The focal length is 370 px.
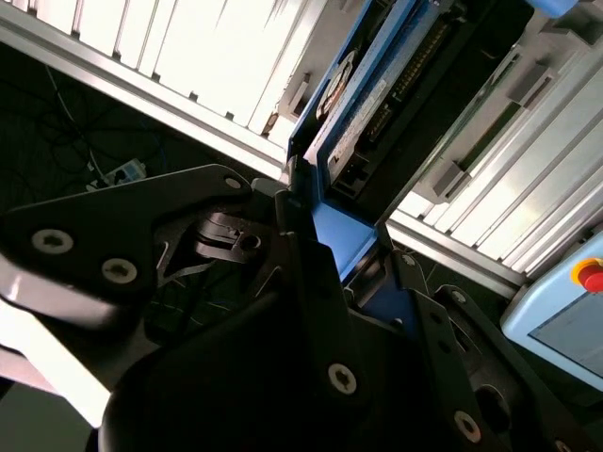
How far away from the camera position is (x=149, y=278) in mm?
70

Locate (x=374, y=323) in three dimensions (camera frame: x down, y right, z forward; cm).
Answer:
(2.5, 1.8, 9.2)

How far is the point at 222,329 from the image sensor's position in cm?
7.2

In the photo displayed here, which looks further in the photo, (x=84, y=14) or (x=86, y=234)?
(x=84, y=14)

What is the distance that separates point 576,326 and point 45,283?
1.837 feet

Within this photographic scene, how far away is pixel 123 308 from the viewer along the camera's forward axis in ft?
0.211

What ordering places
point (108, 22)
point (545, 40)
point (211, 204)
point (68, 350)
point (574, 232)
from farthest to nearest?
point (574, 232) > point (108, 22) > point (545, 40) > point (211, 204) > point (68, 350)

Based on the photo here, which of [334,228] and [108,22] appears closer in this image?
[334,228]

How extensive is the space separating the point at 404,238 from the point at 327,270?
370 mm

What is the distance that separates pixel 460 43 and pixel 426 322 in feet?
0.260

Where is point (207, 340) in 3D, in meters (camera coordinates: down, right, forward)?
(0.021, -0.017, 0.069)

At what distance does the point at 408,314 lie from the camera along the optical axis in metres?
0.098

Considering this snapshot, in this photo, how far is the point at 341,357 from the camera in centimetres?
6.9

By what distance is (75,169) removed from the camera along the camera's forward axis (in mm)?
1331

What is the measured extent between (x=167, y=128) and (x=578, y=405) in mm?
2295

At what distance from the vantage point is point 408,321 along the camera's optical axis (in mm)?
97

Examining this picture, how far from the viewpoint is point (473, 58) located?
0.106 m

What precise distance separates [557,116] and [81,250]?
43.2 cm

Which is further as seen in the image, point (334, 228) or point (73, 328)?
point (334, 228)

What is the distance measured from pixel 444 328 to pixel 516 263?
427mm

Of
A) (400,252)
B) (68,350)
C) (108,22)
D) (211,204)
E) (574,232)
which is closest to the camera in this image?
(68,350)

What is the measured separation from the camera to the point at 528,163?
0.390 m

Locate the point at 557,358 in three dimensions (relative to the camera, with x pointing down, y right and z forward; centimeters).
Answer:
(17.7, 33.8, 48.5)
